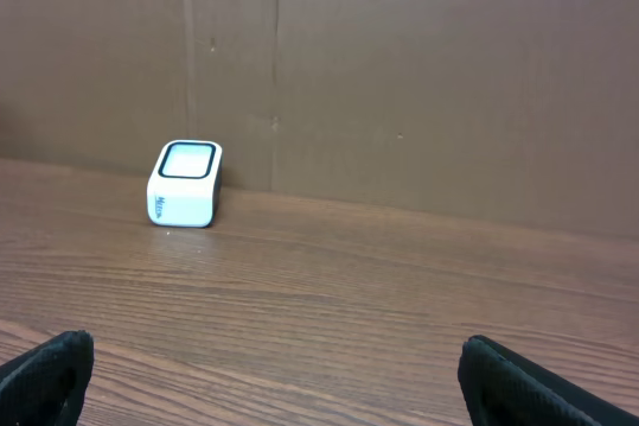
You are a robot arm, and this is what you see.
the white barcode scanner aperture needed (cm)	9.6
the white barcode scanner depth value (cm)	52.6
